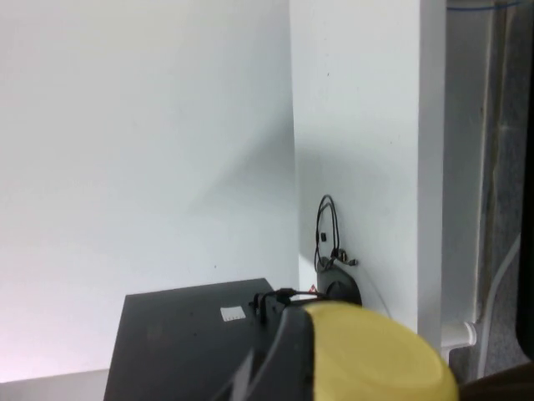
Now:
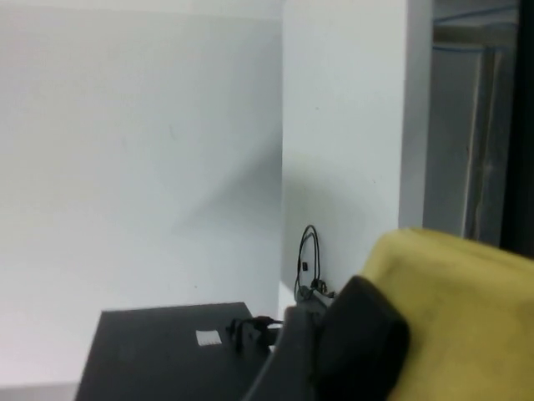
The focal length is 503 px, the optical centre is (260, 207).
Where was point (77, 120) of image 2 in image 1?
[86, 107]
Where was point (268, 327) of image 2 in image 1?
[291, 299]
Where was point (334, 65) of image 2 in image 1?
[342, 29]
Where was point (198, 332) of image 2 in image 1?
[222, 309]
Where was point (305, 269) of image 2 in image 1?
[324, 240]
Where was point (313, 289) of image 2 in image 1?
[333, 259]
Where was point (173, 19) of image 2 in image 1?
out of view
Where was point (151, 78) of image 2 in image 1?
[157, 59]
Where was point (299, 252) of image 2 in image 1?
[317, 224]
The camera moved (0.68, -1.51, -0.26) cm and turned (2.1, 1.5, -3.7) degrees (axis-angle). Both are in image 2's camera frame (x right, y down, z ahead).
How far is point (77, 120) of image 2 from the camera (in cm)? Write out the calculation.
Same point in image 1: (86, 107)
Lens distortion: small
With the camera's turn undone = (86, 107) rotated by (-2.1, -1.5, 3.7) degrees = (79, 114)
Parallax in y = 114 − 120 = -6 px, too small to triangulate
Depth by eye ≈ 126.0 cm
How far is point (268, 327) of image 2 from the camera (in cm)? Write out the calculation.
Same point in image 1: (291, 299)
Lens distortion: small
With the camera's turn undone = (291, 299) rotated by (-2.1, -1.5, 3.7) degrees = (271, 319)
Parallax in y = 319 − 327 = -8 px, too small to triangulate
Depth by eye ≈ 92.1 cm
